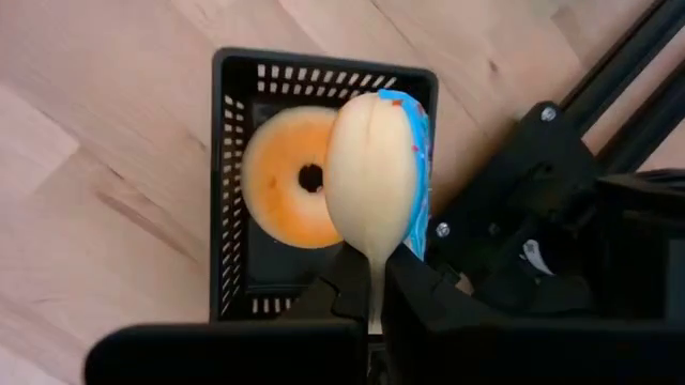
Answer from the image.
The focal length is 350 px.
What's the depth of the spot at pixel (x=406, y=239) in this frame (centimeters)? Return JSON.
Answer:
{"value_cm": 9.4}
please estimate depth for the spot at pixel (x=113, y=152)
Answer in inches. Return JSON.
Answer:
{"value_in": 8.0}
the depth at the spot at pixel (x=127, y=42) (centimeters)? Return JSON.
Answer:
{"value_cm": 19.6}
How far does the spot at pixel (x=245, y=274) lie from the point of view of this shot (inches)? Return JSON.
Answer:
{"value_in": 8.7}
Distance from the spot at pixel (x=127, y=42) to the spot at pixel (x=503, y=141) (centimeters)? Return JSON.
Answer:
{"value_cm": 25.2}
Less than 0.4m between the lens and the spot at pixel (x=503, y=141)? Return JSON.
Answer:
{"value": true}
